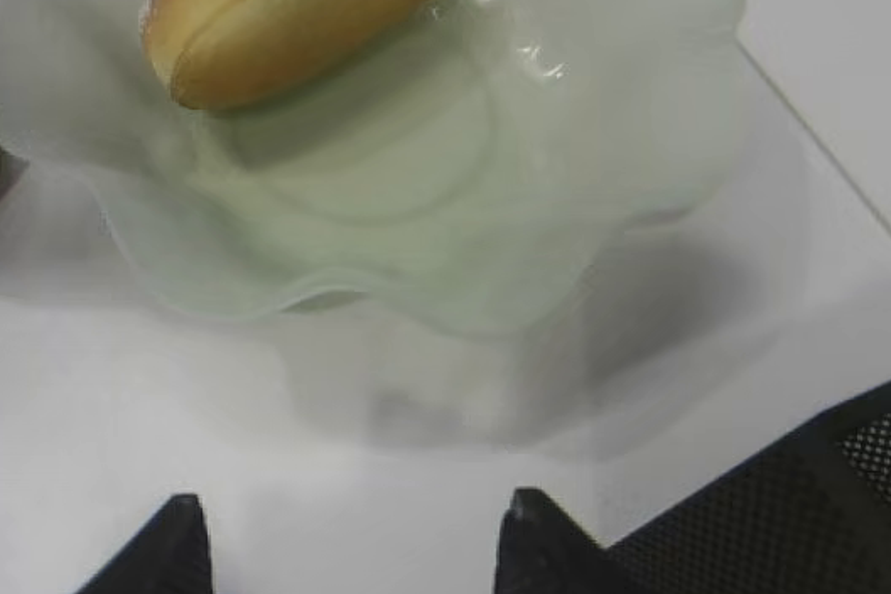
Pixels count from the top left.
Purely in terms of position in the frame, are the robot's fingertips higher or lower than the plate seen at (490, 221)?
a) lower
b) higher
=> a
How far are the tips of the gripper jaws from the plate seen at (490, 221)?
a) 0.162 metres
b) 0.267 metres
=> a
